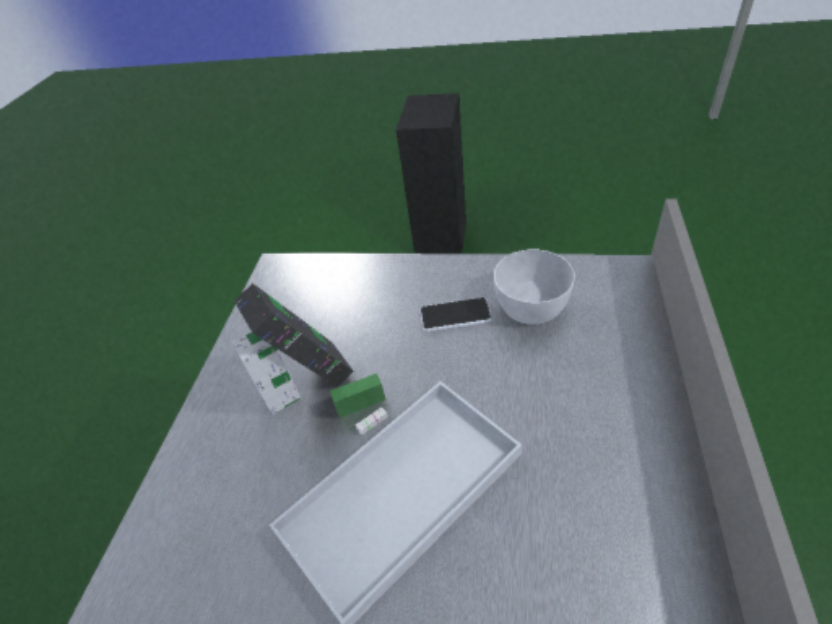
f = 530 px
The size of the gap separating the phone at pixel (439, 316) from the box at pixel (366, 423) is 0.21m.
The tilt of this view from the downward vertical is 45°.
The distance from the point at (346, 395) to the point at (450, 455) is 0.21m.
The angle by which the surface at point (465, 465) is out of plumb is 90°.
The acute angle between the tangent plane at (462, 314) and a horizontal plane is 1°.
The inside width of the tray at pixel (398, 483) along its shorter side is 0.18m.
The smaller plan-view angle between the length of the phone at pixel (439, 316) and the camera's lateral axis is 6°.
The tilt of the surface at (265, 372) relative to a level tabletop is 90°.
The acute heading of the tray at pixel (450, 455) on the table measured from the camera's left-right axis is 43°.
